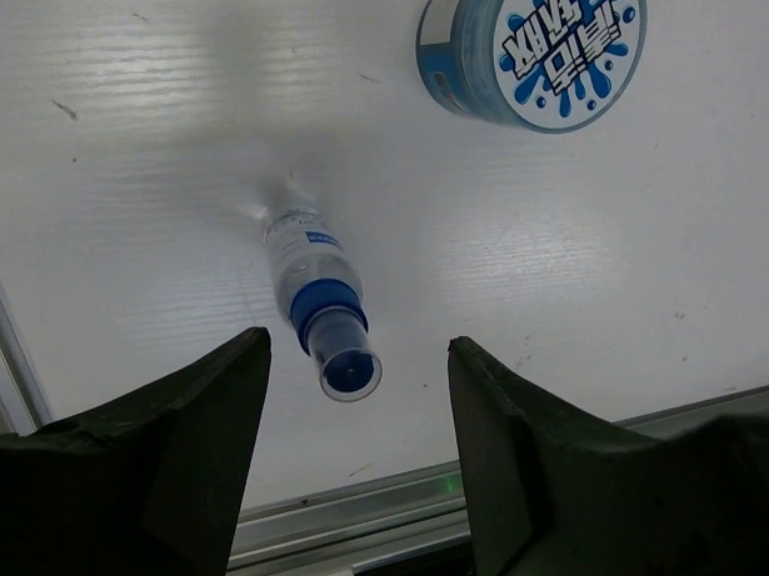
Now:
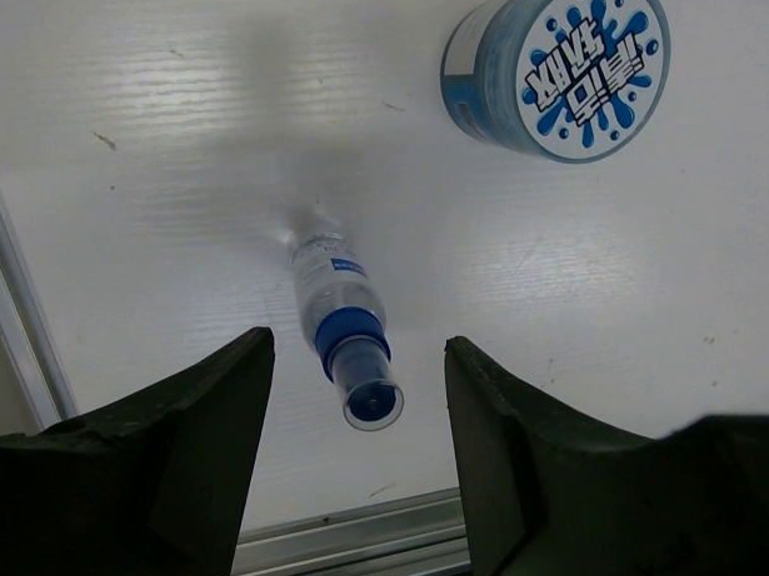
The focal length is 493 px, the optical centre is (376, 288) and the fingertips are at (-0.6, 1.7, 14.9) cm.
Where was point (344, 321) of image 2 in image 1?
[319, 293]
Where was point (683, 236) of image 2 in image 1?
[654, 213]
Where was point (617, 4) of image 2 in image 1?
out of view
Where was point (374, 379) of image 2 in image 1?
[351, 348]
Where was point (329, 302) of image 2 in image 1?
[304, 276]
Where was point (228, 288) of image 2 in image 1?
[199, 266]
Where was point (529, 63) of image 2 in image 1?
[507, 28]
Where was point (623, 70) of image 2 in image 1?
[600, 38]
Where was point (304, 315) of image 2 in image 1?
[278, 290]
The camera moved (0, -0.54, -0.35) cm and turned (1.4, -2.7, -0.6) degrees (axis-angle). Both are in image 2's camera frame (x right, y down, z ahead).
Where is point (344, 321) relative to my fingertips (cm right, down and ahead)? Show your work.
Match in image 1: (319, 293)
Lens distortion: small
With the camera's turn undone = (319, 293) rotated by (-1.4, 2.7, 0.6) degrees = (342, 305)
Parallax in y = 305 - 321 = -16 px
Pixels from centre = 305 - 288 = 17 px
Depth = (focal length * move down - pixels from centre * move ahead) / parallax = (493 * (-0.54) - 17 * (-0.35)) / (-16) = (-266.22 - (-5.95)) / (-16) = -260.27 / (-16) = 16.3 cm
Right of the camera = (x - centre x) * depth / focal length = (344 - 376) * 16.3 / 493 = -1.1 cm
Down from the camera = (y - centre y) * depth / focal length = (321 - 288) * 16.3 / 493 = 1.1 cm
From the fingertips = (right, down, depth) - fingertips = (-1.1, 1.1, 16.3) - (-0.6, 1.7, 14.9) = (-0.5, -0.6, 1.4) cm
If I closed now, would that point be between the fingertips? maybe
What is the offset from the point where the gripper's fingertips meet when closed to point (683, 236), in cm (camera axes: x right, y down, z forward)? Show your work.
Match in image 1: (654, 213)
Lens distortion: small
With the camera's turn undone = (654, 213) rotated by (-1.4, 2.7, 0.6) degrees = (685, 226)
Parallax in y = 226 - 236 = -10 px
Pixels from centre = 226 - 288 = -62 px
Depth = (focal length * move down - pixels from centre * move ahead) / parallax = (493 * (-0.54) - (-62) * (-0.35)) / (-10) = (-266.22 - 21.7) / (-10) = -287.92 / (-10) = 28.8 cm
Right of the camera: about 18.2 cm
Down from the camera: about -3.0 cm
From the fingertips = (right, down, depth) - fingertips = (18.2, -3.0, 28.8) - (-0.6, 1.7, 14.9) = (18.8, -4.7, 13.9) cm
If I closed now, would that point be between the fingertips? no
